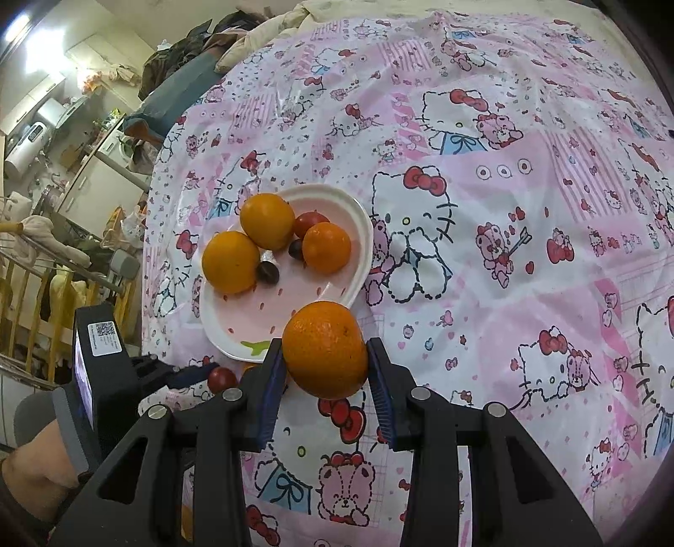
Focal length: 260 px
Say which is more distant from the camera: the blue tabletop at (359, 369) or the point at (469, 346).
Can't see any blue tabletop.
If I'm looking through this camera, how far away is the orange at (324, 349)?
Around 0.096 metres.
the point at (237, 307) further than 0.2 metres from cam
Yes.
